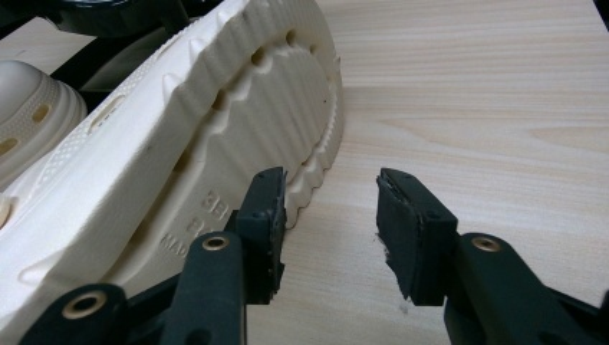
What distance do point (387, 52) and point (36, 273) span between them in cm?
26.0

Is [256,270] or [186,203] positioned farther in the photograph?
[186,203]

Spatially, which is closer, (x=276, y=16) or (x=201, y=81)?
(x=201, y=81)

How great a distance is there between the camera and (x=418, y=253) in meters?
0.073

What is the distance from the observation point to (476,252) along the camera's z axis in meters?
0.065

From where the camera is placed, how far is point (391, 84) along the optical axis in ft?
0.769

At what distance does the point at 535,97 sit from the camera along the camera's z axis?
19.7 cm

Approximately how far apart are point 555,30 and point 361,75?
0.477ft

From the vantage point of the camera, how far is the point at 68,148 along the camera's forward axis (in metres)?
0.115

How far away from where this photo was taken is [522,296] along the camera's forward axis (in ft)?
0.174

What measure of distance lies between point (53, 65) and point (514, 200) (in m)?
0.525

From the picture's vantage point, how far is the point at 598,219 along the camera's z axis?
144mm

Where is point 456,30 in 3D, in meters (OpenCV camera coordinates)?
(0.127, -0.118, 0.258)

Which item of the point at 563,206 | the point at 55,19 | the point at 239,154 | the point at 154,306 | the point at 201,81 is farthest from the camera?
the point at 55,19

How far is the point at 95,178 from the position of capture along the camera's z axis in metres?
0.090

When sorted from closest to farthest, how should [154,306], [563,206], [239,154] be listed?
[154,306] → [239,154] → [563,206]

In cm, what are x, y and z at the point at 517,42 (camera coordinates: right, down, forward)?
(16.0, -9.7, 23.2)

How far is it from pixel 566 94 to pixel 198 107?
218 mm

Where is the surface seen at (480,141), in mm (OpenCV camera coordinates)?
(105, -18, 185)

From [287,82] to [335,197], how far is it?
7.3 centimetres

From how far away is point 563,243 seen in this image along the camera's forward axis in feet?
0.463

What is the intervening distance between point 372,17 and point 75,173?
11.31 inches

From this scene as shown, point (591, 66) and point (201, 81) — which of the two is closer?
point (201, 81)
